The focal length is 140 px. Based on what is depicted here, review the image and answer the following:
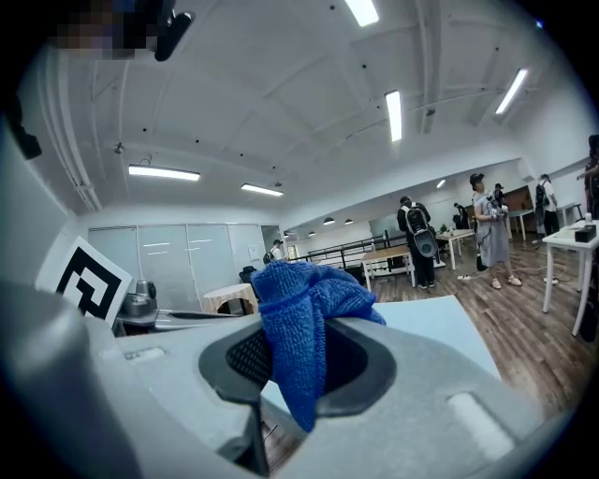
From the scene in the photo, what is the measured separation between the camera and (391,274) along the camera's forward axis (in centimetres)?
329.3

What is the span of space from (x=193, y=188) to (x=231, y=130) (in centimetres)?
174.7

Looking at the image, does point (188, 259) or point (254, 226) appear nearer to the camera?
point (188, 259)

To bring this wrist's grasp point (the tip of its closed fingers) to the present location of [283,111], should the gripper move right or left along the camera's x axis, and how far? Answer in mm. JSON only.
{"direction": "left", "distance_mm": 314}

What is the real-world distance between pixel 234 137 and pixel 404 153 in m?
4.04

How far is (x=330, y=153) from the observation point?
11.241 feet

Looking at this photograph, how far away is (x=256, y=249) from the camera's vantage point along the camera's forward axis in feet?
13.49

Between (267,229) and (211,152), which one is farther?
(267,229)

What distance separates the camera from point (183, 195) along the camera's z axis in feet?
8.91

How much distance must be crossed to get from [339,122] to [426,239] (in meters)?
2.83

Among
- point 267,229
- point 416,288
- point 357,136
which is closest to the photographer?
point 416,288

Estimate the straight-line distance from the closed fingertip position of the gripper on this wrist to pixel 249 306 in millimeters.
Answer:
3051

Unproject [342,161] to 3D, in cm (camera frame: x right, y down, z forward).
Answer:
(122.0, -234.3, 376.1)

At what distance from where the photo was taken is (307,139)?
2.87 meters

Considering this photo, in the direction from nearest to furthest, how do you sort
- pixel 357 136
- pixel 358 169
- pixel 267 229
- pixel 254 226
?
1. pixel 357 136
2. pixel 358 169
3. pixel 254 226
4. pixel 267 229

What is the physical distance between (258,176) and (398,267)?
15.321ft

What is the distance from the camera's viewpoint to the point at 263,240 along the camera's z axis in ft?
14.32

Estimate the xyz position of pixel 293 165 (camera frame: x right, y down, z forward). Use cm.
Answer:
(-20.8, -214.4, 371.9)

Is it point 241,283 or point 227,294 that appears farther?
point 241,283

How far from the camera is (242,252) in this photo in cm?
372.4

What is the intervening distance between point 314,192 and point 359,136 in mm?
2100

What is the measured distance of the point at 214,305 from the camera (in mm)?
2091

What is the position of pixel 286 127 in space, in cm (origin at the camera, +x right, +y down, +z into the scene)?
(-28.4, -231.4, 243.0)

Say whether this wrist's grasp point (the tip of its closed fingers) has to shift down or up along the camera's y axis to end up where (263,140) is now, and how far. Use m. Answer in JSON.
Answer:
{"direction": "up", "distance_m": 2.219}

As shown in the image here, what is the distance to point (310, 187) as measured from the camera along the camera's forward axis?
4470 mm

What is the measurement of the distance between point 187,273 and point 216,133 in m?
2.92

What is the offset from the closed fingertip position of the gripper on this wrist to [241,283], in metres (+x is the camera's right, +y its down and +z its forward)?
(-1.559, 1.062, 3.350)
